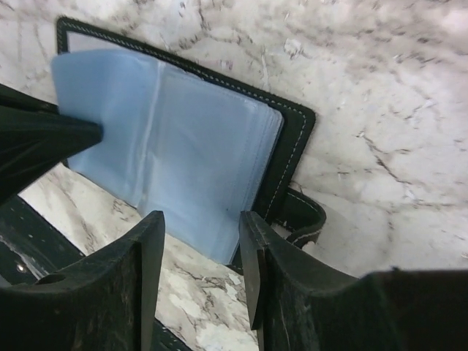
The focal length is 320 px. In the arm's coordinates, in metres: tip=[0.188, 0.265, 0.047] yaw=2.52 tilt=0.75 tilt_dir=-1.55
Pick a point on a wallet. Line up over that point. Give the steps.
Wallet: at (196, 155)
Spot straight below the gripper: (226, 200)
Error right in the image: about -0.018 m
Error up in the image: about 0.023 m
Image right, in the arm's axes = (cos(yaw), sin(yaw)) = (cos(2.52), sin(2.52)) = (-0.813, 0.582)
Image up, in the arm's axes = (-sin(yaw), cos(yaw)) = (-0.582, -0.813)
Move = error right * image right + error up * image up = -0.018 * (-0.813, 0.582) + 0.023 * (-0.582, -0.813) = (0.001, -0.029) m
Target = tip + move = (0.188, 0.265) + (0.001, -0.029) = (0.189, 0.236) m
Distance to move = sqrt(0.001^2 + (-0.029)^2) = 0.029 m
Lined up to begin with (within 0.02 m)? 0.029 >= 0.02, so no
